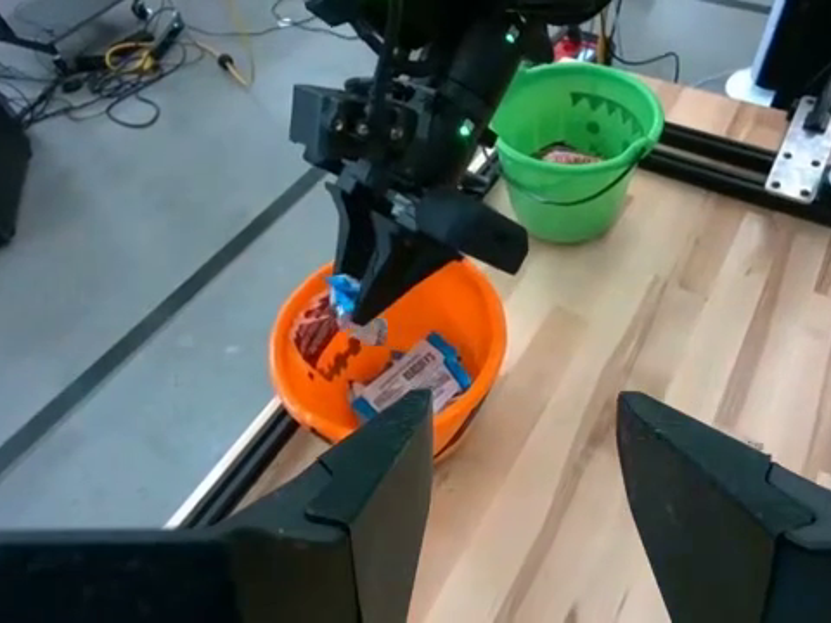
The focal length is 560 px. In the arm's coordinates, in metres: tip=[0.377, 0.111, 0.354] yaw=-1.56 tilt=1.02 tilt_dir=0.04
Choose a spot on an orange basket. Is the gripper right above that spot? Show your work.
Orange basket: pixel (454, 303)
Going straight down, the gripper lands: below the picture
Error right in the picture ≈ -0.042 m
Error up in the picture ≈ 0.244 m
Picture right, in the arm's axes = (cos(yaw), sin(yaw)) = (cos(-1.56), sin(-1.56)) = (0.011, -1.000)
Picture up, in the arm's axes = (-sin(yaw), cos(yaw)) = (1.000, 0.011)
Move = error right · picture right + error up · picture up = -0.042 · (0.011, -1.000) + 0.244 · (1.000, 0.011) = (0.244, 0.045) m
Goal = tip + move = (0.377, 0.111) + (0.244, 0.045) = (0.621, 0.156) m
Distance to move = √(0.244² + 0.045²) = 0.248 m
Lined up (within 0.02 m)? 0.248 ≥ 0.02, so no
